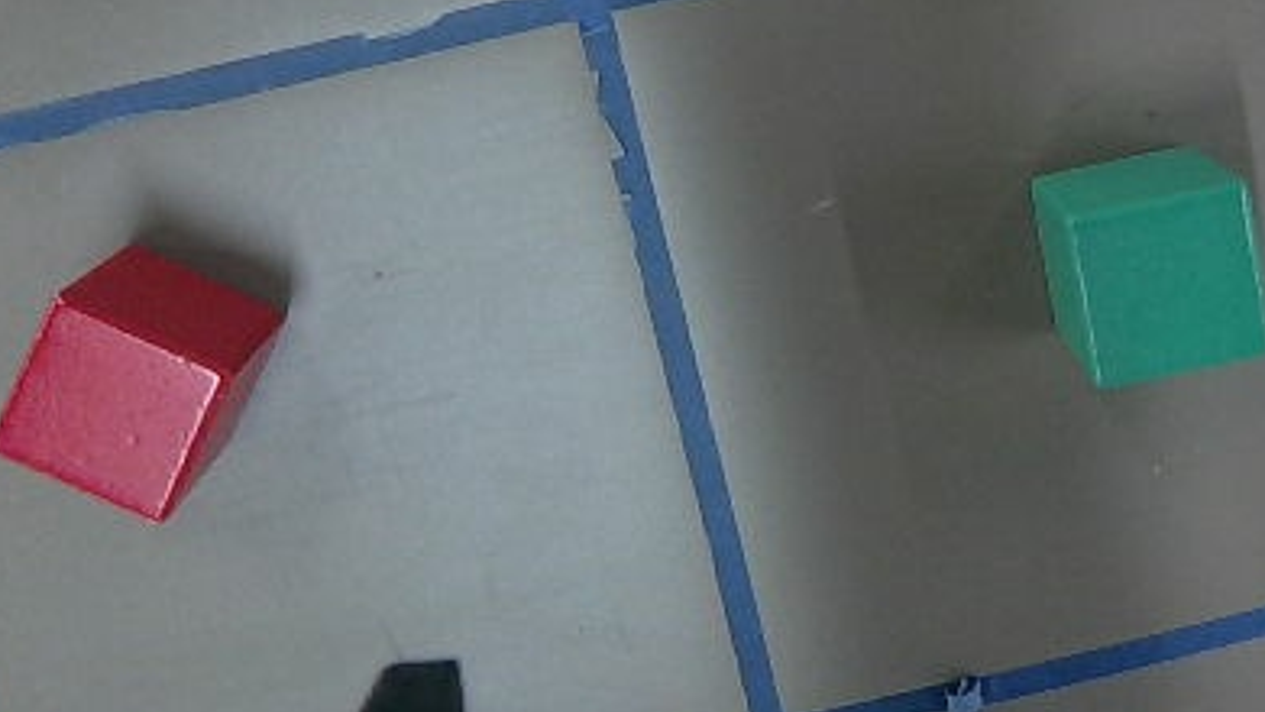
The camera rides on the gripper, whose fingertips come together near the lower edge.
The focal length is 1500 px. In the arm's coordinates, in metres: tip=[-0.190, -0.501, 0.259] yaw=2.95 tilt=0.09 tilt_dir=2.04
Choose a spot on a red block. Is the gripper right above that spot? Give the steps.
Red block: at (143, 367)
Spot straight below the gripper: (790, 170)
Gap right in the image ≈ -0.170 m
Gap up in the image ≈ -0.037 m
Image right, in the arm's axes = (cos(yaw), sin(yaw)) = (cos(2.95), sin(2.95)) = (-0.982, 0.190)
Image up, in the arm's axes = (-sin(yaw), cos(yaw)) = (-0.190, -0.982)
Move = gap right × image right + gap up × image up = -0.170 × (-0.982, 0.190) + (-0.037) × (-0.190, -0.982) = (0.174, 0.004) m
New position = tip + move = (-0.190, -0.501) + (0.174, 0.004) = (-0.016, -0.497) m
Length of the move = √(0.174² + 0.004²) = 0.174 m
Lined up (within 0.02 m)? 0.174 ≥ 0.02, so no
